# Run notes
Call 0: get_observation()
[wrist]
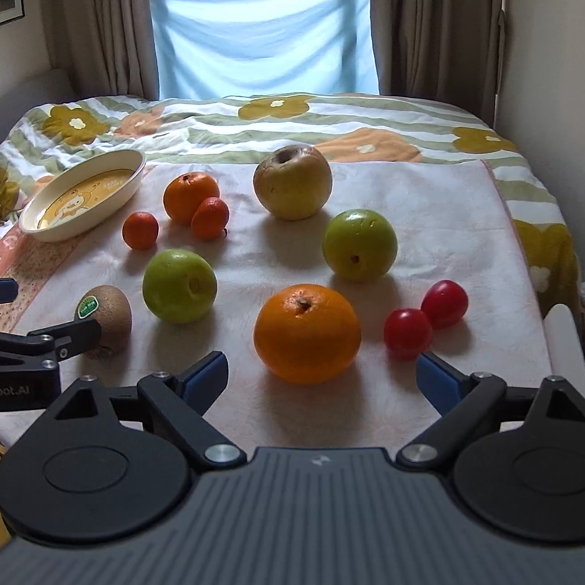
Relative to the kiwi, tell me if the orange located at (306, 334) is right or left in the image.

Right

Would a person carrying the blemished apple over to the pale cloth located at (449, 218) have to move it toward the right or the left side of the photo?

Right

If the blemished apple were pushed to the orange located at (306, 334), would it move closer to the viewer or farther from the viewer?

Closer

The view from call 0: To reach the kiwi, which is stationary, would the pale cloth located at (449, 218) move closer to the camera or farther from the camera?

Closer

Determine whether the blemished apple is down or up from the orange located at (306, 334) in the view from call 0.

Up

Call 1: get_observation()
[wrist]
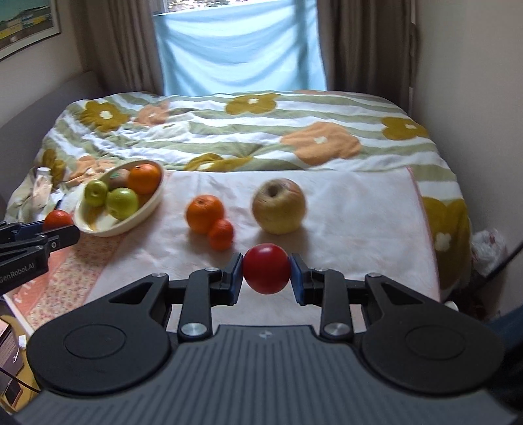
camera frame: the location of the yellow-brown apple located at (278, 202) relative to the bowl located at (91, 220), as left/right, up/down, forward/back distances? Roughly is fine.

34 centimeters to the right; 3 centimeters up; 8 centimeters back

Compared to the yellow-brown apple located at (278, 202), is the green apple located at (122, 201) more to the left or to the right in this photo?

Left

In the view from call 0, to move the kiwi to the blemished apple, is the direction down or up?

Up

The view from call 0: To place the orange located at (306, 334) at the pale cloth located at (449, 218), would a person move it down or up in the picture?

Up

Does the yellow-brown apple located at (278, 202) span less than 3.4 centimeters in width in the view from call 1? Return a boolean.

False

